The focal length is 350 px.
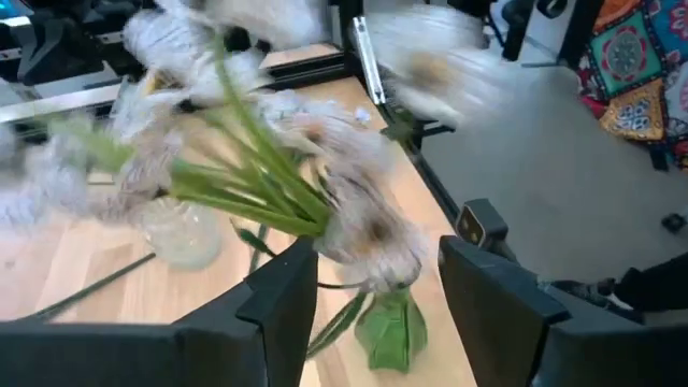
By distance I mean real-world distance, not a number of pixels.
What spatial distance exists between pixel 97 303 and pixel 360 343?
29.0 centimetres

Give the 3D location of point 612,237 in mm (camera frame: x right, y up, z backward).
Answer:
(1038, -154, -1347)

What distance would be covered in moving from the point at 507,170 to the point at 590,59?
2.997 feet

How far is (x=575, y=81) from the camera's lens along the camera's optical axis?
2.138m

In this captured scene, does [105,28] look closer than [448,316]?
No

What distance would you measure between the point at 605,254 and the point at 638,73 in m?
1.004

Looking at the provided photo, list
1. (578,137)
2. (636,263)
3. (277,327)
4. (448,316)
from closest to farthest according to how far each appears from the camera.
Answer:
(277,327)
(448,316)
(636,263)
(578,137)

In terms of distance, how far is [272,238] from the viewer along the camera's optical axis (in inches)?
16.31

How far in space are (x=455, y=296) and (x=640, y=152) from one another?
6.908 ft

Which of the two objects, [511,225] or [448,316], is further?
[511,225]

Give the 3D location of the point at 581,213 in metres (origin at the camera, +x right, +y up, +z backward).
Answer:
(0.978, -0.066, -1.441)

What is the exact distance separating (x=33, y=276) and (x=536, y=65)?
2.764m

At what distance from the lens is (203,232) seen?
1.219ft

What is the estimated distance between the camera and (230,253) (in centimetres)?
40.4

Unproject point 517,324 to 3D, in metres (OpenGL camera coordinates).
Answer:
(0.033, -0.024, -0.067)

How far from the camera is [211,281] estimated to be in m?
0.380

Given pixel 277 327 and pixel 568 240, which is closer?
pixel 277 327

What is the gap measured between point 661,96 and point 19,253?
224.4 cm

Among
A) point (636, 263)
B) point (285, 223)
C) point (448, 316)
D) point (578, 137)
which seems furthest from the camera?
point (578, 137)

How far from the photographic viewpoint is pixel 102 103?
25.91 inches

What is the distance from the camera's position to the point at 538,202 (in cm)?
149.8

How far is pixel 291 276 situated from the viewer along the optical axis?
76mm

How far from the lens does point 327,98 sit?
63.0cm
